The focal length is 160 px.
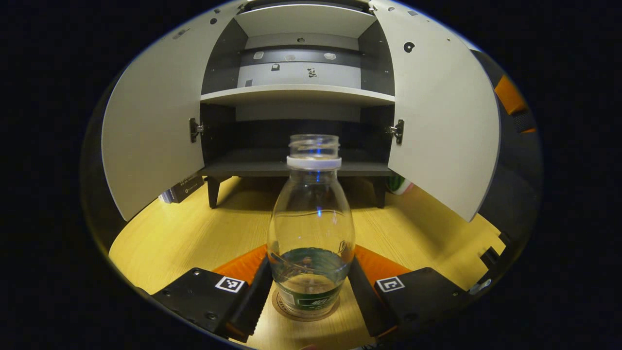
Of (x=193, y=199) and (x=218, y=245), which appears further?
(x=193, y=199)

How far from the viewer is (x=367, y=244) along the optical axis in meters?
0.27

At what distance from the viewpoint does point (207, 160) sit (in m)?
0.32

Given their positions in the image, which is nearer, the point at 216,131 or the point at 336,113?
the point at 216,131

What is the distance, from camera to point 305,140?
88mm

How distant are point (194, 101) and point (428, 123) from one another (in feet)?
1.50

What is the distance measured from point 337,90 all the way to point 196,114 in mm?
302

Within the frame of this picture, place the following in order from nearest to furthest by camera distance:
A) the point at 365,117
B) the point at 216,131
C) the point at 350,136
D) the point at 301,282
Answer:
the point at 301,282, the point at 216,131, the point at 365,117, the point at 350,136

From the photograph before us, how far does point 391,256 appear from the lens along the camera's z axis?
0.750 ft

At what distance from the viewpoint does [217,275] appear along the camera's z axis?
67mm

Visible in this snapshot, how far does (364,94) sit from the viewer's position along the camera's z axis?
0.27 meters

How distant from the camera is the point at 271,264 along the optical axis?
0.10 metres

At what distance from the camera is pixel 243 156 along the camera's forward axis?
39.6 centimetres

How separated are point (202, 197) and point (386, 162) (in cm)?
54.9

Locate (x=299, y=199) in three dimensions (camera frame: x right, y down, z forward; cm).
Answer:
(-0.7, 1.5, 9.2)

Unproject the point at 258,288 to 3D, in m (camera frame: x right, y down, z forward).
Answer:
(-0.034, 0.082, 0.073)

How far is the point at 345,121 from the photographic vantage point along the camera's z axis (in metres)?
0.52

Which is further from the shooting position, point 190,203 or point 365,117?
point 365,117

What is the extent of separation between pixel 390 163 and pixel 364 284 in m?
0.32

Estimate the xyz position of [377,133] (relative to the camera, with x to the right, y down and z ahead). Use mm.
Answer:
(192, -141, 402)

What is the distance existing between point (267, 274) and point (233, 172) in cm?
25.9

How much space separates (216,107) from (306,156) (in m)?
0.40

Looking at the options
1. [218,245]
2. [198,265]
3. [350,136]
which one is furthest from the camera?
[350,136]
